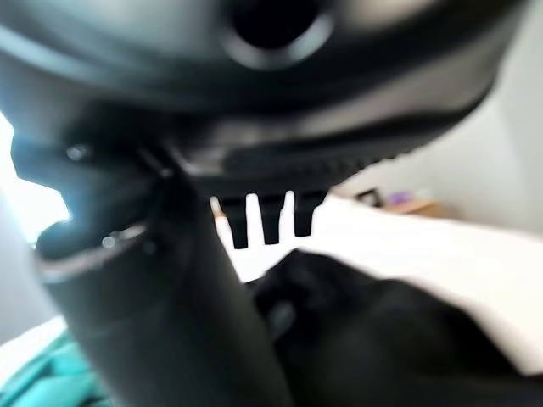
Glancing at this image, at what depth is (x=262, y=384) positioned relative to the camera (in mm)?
84

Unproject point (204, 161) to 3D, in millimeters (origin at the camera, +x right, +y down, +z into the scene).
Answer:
(-17, -13, 64)

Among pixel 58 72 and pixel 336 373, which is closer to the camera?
pixel 58 72

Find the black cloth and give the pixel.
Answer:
(390, 340)

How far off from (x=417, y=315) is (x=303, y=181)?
0.10 m

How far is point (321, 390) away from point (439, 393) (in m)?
0.05

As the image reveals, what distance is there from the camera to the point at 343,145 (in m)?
0.07

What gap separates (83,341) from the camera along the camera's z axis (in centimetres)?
8.2

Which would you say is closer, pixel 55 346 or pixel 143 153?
pixel 143 153

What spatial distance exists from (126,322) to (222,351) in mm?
28

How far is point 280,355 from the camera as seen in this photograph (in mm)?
163

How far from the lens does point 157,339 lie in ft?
0.22

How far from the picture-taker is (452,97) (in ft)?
0.21

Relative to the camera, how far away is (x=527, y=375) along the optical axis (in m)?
0.09

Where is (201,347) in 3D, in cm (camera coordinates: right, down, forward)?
(-2.0, 3.8, 7.3)

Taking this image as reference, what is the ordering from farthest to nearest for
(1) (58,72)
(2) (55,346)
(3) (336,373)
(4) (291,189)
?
(2) (55,346) > (3) (336,373) > (4) (291,189) > (1) (58,72)

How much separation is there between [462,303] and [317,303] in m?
0.12

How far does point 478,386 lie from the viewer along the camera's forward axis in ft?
0.30
